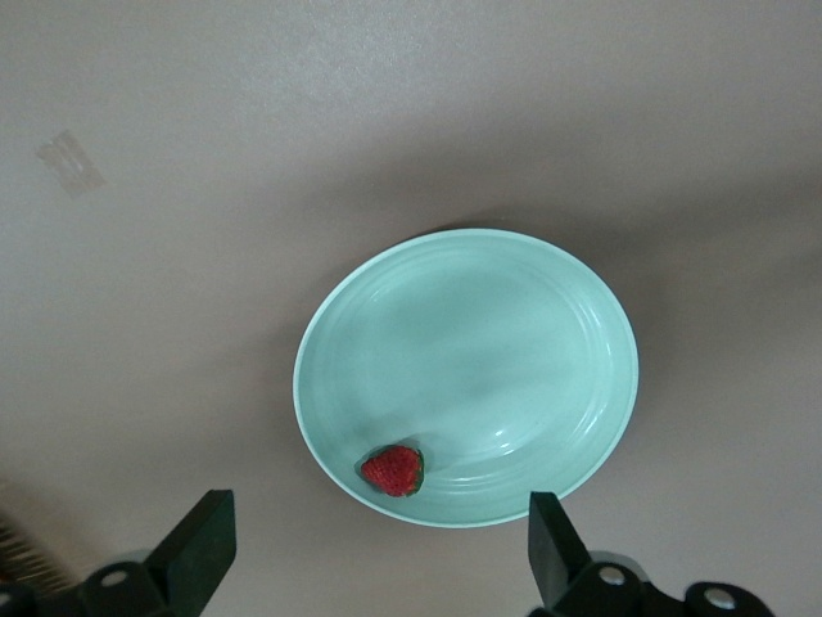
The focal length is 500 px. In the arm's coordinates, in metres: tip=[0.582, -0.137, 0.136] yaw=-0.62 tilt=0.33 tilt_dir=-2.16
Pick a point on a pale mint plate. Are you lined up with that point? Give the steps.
Pale mint plate: at (514, 334)
Spot straight below the gripper: (393, 324)
Error right in the image ≈ 0.070 m
Error up in the image ≈ -0.009 m
Image right, in the arm's axes = (cos(yaw), sin(yaw)) = (cos(-0.62), sin(-0.62)) = (0.814, -0.581)
Image up, in the arm's axes = (-sin(yaw), cos(yaw)) = (0.581, 0.814)
Move = error right * image right + error up * image up = 0.070 * (0.814, -0.581) + (-0.009) * (0.581, 0.814) = (0.052, -0.048) m
Goal = tip + move = (0.582, -0.137) + (0.052, -0.048) = (0.634, -0.185) m
Length of the move = sqrt(0.052^2 + (-0.048)^2) = 0.071 m
Lined up (within 0.02 m)? 0.071 >= 0.02, so no
